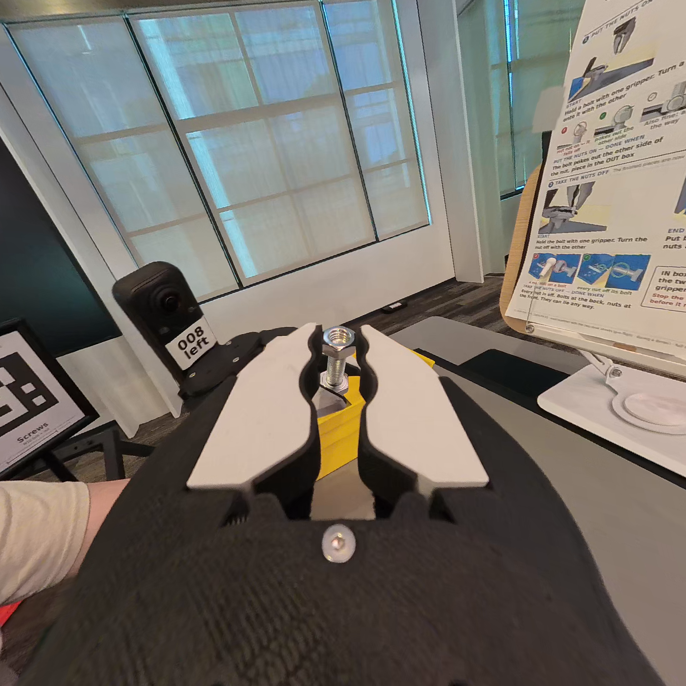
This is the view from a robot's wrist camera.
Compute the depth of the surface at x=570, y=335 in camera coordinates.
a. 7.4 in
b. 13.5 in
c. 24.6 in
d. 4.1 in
b
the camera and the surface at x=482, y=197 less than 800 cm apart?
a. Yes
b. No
a
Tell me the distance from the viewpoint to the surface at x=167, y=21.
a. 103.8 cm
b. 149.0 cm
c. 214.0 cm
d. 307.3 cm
c
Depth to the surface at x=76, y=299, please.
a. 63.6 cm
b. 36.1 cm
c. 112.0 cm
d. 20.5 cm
c
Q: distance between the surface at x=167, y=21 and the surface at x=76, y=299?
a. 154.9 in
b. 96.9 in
b
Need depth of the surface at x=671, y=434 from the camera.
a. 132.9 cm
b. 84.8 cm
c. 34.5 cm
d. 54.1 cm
c
